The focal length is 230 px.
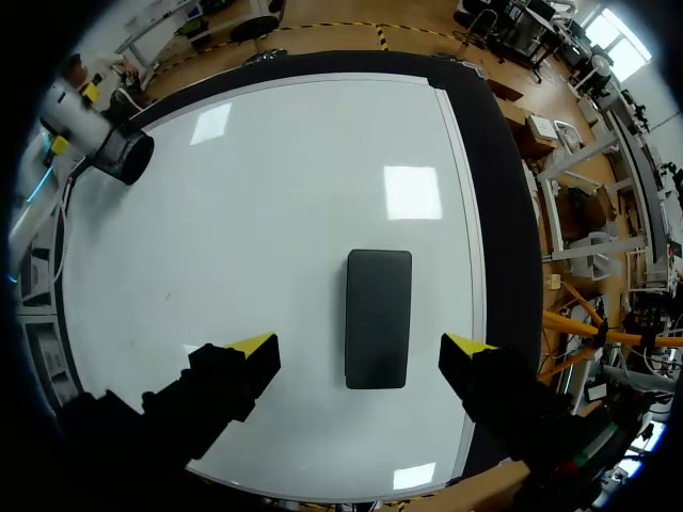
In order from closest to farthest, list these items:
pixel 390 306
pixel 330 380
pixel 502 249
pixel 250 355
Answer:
pixel 250 355 < pixel 390 306 < pixel 330 380 < pixel 502 249

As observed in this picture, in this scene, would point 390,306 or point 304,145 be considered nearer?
point 390,306

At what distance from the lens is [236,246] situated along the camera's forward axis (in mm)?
196

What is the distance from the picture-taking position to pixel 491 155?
0.220m

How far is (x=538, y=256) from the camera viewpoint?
0.699 ft

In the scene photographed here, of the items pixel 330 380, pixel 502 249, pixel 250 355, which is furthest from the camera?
pixel 502 249

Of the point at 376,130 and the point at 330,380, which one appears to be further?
the point at 376,130

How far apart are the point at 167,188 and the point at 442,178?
0.325 metres

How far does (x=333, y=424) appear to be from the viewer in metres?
0.183

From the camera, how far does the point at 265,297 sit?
0.193 metres

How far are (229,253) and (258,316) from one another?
0.067 m

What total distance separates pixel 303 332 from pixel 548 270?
1511 millimetres

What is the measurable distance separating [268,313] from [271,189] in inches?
4.65

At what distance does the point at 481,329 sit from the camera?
0.650ft

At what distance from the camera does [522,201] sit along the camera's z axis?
21.8 cm

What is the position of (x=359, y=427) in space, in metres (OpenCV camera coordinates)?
(0.005, 0.177, 0.184)

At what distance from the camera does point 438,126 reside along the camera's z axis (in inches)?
8.59

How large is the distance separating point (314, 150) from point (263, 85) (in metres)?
0.144

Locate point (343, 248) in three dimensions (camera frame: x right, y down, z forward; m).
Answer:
(-0.010, -0.007, 0.200)

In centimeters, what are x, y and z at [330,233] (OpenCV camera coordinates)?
(-2.2, -2.1, 20.0)

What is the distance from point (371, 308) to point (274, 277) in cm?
9.4

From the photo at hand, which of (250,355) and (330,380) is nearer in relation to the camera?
(250,355)

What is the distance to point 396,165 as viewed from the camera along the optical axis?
21.0cm
